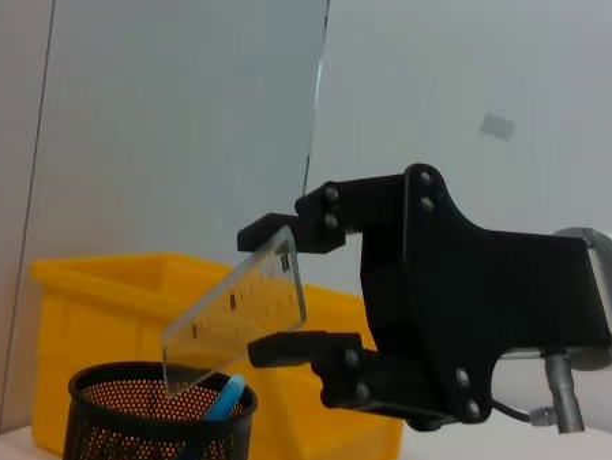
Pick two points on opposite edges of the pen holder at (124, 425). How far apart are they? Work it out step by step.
Actual size ≈ 7.6 cm
Edges: (68, 415), (251, 415)
Size in the image = 251 - 68 = 183 px
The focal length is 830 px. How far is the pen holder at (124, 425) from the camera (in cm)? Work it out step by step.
Distance = focal length × actual size / size in the image = 830 × 7.6 / 183 = 34.5 cm
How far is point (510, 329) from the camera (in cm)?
27.4
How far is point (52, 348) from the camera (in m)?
0.541
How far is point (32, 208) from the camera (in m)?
0.579
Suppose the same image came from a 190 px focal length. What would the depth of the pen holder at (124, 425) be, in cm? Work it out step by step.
Distance = focal length × actual size / size in the image = 190 × 7.6 / 183 = 7.9 cm
